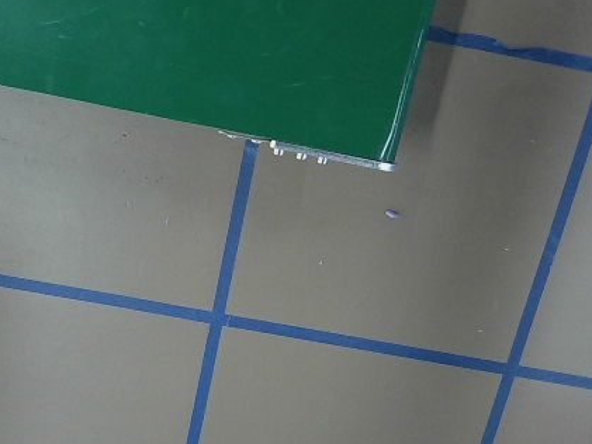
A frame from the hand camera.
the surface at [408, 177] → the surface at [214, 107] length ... 6.6 inches
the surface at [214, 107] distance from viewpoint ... 15.7 inches
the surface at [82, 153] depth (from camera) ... 18.5 inches
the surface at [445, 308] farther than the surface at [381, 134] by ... 4.4 inches
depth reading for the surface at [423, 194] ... 19.6 inches
